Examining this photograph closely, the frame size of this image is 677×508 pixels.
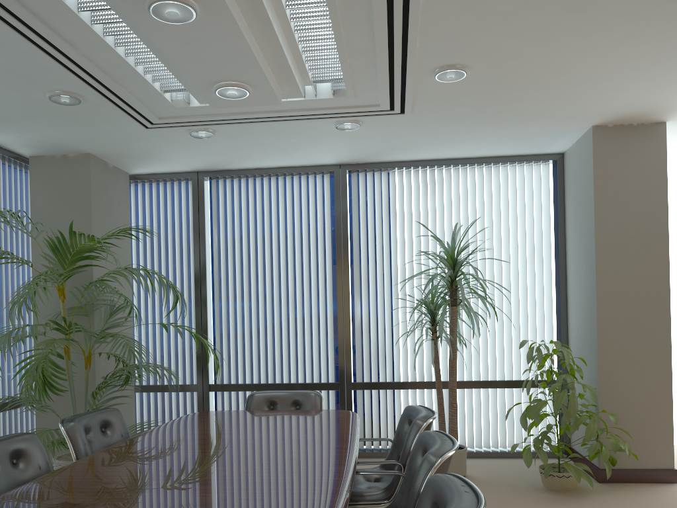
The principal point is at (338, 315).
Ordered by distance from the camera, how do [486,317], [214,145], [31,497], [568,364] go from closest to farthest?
1. [31,497]
2. [568,364]
3. [214,145]
4. [486,317]

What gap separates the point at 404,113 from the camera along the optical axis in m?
4.51

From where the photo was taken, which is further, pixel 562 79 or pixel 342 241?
pixel 342 241

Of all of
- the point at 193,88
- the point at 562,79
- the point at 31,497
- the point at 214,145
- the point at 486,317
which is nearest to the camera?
the point at 31,497

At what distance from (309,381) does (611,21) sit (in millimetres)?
4184

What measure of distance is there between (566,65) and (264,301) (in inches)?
145

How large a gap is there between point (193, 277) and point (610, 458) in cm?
441

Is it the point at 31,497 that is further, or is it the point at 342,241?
the point at 342,241

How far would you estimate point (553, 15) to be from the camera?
122 inches

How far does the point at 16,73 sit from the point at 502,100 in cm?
330

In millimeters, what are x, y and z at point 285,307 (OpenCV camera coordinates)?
(-558, -86, 6185)

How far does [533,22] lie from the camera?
3.16 metres

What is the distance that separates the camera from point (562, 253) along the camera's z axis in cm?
581

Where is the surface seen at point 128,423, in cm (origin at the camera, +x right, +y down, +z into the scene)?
(-218, 111, 605)

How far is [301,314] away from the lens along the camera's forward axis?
20.2 feet

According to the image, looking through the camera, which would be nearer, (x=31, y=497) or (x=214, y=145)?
(x=31, y=497)

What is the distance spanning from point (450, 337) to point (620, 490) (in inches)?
72.2

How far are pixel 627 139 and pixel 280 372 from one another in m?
3.91

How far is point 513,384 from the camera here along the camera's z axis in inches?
232

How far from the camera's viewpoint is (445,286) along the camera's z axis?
213 inches

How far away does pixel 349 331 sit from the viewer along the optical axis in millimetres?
6024

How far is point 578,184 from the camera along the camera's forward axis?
538 centimetres

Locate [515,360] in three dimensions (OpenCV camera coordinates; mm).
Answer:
(1814, 459, 5980)
